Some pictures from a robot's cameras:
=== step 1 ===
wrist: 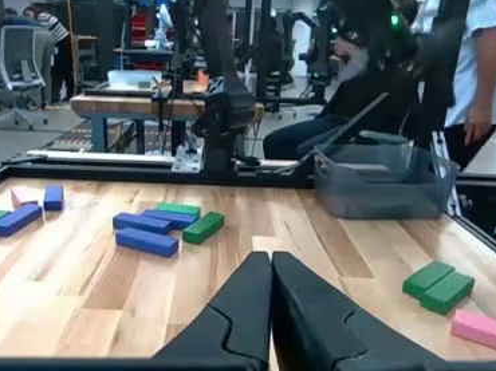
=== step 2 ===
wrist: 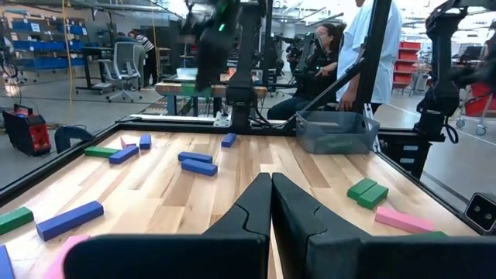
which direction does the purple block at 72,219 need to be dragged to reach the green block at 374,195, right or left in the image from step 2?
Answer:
right
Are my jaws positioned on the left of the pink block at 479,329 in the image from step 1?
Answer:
yes
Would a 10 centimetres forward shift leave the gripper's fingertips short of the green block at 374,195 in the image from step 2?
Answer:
yes
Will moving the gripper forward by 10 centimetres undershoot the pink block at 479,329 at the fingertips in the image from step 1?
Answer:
yes
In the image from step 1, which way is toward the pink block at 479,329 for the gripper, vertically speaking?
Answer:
down
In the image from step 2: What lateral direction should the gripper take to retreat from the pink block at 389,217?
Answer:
left
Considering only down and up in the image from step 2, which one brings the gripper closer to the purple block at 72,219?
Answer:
down
